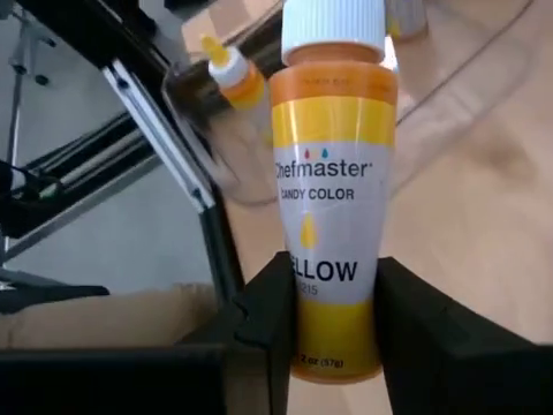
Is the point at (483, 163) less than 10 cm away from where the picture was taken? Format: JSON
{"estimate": false}

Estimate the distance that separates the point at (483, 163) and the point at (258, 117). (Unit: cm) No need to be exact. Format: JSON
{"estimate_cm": 18}

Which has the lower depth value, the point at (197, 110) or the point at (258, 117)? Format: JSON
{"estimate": "point at (258, 117)"}

